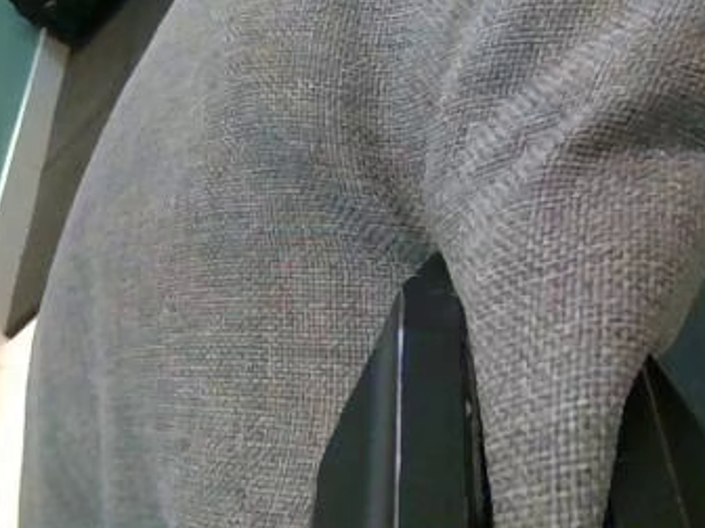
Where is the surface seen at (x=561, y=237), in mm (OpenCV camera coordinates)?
(19, -2, 76)

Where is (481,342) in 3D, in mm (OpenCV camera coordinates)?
(12, 7, 77)

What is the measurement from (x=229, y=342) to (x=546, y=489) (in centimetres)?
6.9

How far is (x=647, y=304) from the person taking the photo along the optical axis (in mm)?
74

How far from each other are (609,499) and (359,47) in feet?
0.26

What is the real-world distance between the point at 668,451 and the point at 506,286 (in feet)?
0.06

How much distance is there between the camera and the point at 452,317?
0.08 m

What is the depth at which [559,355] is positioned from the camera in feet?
0.24

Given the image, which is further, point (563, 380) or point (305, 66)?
point (305, 66)

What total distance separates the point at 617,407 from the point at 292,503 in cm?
5.3

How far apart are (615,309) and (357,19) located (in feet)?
0.24

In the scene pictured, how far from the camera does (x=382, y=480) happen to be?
0.07 m

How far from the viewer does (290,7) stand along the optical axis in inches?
5.44

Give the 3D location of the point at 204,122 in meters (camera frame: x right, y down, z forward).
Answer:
(-0.025, -0.025, 0.147)

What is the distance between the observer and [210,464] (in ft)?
0.41

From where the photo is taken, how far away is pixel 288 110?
0.13 meters

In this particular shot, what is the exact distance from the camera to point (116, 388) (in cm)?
16.0

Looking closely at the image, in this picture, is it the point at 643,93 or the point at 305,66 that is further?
the point at 305,66

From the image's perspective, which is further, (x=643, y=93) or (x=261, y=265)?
(x=261, y=265)

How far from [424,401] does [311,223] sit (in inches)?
2.17

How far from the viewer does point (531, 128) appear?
0.09m
